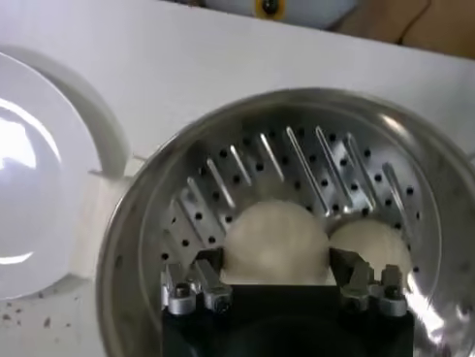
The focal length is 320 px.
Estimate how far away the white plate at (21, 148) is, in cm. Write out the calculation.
Actual size ≈ 29.9 cm
Opposite edges: (24, 64), (24, 294)
Apparent size = 294 - 64 = 230 px
Distance = focal length * actual size / apparent size = 320 * 29.9 / 230 = 41.6 cm
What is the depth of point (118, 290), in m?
0.243
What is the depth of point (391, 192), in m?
0.289
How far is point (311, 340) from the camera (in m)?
0.126
